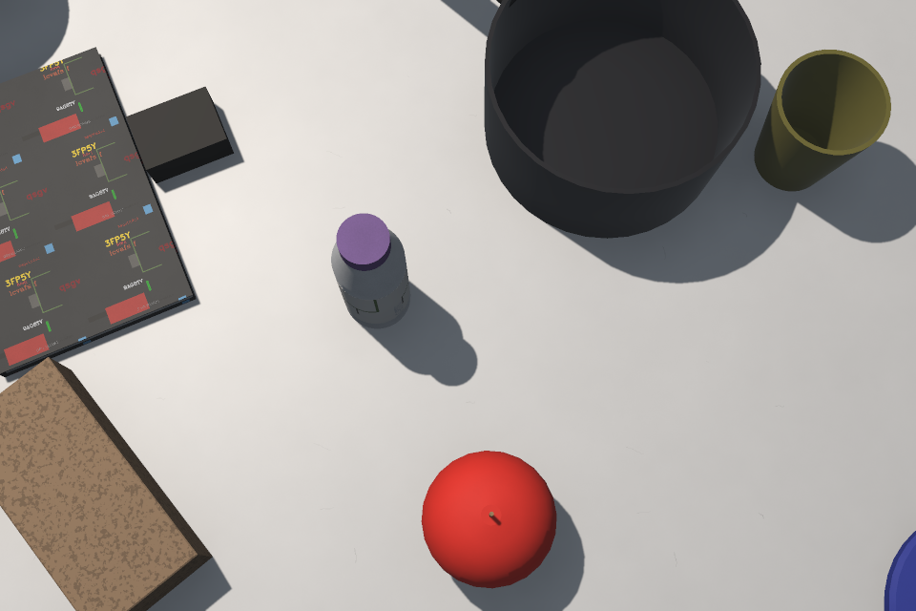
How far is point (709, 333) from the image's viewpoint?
73.8cm

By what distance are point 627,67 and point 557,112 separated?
60mm

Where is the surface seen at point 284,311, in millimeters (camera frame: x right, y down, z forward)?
(-115, 4, 740)

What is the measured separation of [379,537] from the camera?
0.704 meters

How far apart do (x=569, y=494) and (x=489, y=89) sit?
10.24 inches

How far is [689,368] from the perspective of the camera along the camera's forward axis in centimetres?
73.2

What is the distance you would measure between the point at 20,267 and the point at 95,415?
0.123 metres

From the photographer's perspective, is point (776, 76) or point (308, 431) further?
point (776, 76)

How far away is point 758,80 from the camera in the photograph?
0.679 meters

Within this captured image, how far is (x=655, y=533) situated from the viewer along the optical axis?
27.77 inches

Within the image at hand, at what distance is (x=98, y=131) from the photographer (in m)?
0.759

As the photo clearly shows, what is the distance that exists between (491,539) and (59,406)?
276 millimetres

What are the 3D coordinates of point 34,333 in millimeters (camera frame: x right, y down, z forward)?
(-276, 18, 724)

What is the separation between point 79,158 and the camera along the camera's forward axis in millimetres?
754

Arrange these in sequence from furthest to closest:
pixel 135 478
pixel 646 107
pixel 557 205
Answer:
pixel 646 107 > pixel 557 205 > pixel 135 478

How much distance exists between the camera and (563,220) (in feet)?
2.407

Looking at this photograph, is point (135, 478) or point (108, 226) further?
point (108, 226)
